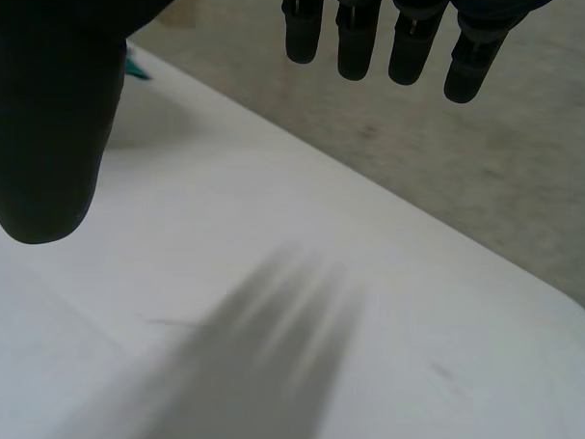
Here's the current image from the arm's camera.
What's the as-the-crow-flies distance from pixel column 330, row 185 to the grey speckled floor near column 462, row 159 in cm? Approximately 22.8 cm.
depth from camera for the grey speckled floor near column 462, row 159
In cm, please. Approximately 61.6 cm.
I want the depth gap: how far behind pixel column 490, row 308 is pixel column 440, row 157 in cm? Approximately 17.2 cm.
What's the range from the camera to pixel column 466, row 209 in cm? Approximately 63.9 cm.
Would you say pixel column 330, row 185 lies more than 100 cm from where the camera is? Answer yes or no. No.
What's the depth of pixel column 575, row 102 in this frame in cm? Approximately 53.7 cm.
